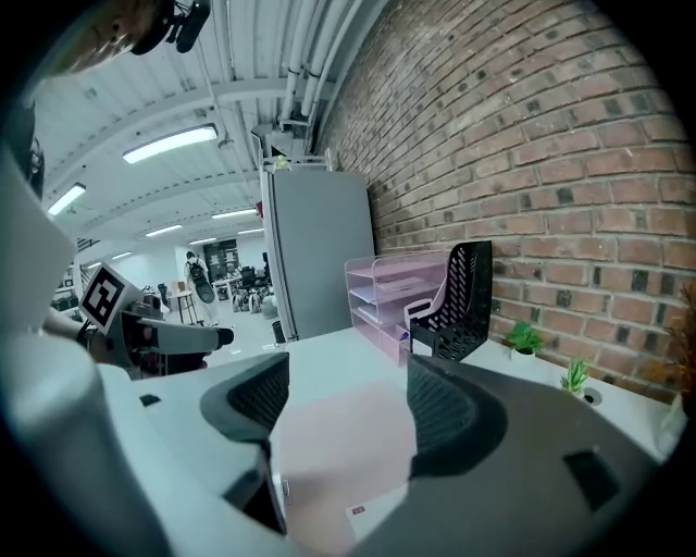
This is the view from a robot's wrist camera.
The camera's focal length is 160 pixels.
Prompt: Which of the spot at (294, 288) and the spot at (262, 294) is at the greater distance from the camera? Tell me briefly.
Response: That would be the spot at (262, 294).

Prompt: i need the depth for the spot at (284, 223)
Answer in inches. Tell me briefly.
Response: Close to 27.8 inches.

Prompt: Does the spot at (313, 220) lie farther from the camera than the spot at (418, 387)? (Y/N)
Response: Y

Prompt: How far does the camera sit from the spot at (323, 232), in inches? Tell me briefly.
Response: Roughly 30.5 inches.

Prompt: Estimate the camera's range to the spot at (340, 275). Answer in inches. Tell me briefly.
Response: It's 32.5 inches away.

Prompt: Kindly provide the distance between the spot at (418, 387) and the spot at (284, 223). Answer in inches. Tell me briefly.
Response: About 30.4 inches.

